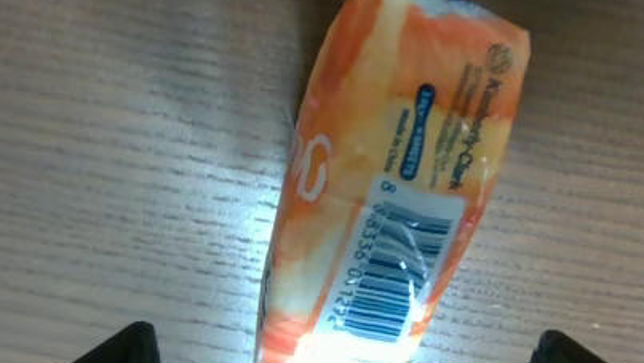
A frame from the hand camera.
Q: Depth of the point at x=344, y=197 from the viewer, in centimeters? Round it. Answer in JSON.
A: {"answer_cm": 8}
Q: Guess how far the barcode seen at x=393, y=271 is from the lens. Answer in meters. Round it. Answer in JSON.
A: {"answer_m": 0.08}
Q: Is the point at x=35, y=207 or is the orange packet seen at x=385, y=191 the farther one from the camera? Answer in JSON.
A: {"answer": "point at x=35, y=207"}
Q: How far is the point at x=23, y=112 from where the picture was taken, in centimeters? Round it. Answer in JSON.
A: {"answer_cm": 13}
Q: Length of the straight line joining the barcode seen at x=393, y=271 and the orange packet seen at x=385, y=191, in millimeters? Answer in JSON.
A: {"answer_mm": 14}
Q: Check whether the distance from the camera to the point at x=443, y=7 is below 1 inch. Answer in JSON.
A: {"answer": false}
